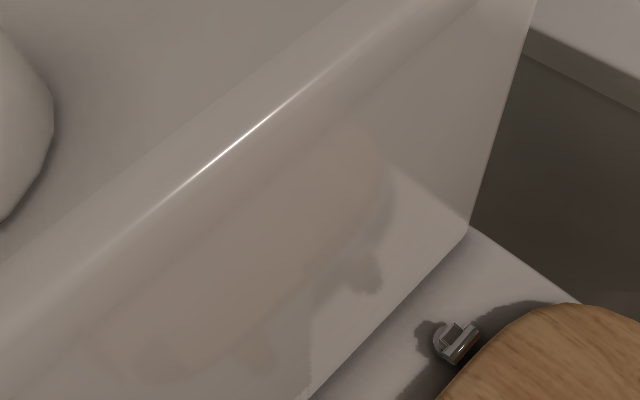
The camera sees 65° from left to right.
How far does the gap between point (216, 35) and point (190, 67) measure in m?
0.019

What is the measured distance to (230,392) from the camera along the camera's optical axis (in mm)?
326

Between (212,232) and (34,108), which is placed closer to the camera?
(34,108)

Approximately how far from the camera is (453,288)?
55.3cm

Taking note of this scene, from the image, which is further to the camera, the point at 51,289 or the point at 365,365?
the point at 365,365

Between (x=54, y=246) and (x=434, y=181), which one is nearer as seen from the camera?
(x=54, y=246)

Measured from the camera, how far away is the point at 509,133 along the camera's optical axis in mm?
702

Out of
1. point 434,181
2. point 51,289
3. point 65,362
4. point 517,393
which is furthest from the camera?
point 517,393

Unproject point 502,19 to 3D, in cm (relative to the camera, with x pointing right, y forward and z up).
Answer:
(10.2, 28.0, 10.1)

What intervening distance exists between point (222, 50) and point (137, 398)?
0.548 feet

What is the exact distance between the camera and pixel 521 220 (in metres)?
0.824

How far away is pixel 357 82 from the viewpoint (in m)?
0.205

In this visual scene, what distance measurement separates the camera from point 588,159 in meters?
0.624

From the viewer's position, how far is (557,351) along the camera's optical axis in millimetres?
461

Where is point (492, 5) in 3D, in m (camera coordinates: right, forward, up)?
(0.089, 0.260, 0.101)

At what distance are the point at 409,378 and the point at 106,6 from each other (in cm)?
43.5

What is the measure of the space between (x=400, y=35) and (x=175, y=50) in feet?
0.299

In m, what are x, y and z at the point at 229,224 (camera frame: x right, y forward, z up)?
(-0.037, 0.207, -0.010)

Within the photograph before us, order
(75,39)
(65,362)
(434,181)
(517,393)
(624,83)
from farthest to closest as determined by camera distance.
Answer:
(624,83)
(517,393)
(434,181)
(75,39)
(65,362)

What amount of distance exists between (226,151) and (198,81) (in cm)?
3.3

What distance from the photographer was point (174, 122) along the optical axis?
180mm

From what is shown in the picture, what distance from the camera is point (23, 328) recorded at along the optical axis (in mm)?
154

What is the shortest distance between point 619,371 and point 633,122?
26.4cm
